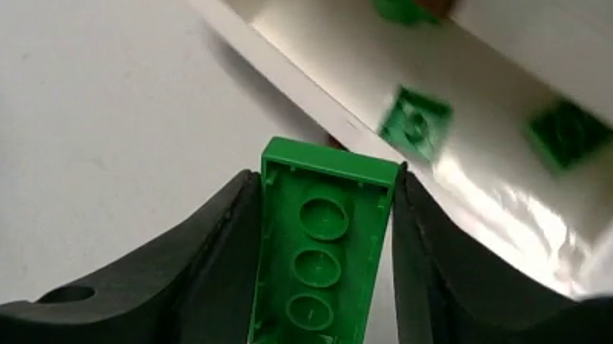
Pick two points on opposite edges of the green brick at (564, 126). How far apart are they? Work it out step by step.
Actual size ≈ 3.1 cm
Opposite edges: (551, 107), (586, 157)
Apparent size = √((586 − 551)² + (157 − 107)²) = 61 px
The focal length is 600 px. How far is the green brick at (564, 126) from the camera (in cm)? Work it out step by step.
Distance from the camera = focal length × actual size ÷ apparent size = 600 × 3.1 ÷ 61 = 30.5 cm
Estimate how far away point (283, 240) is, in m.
0.149
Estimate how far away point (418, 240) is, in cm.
9.9
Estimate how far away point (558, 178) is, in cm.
32.1
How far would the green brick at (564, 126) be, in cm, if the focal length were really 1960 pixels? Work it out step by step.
Distance from the camera = focal length × actual size ÷ apparent size = 1960 × 3.1 ÷ 61 = 99.6 cm
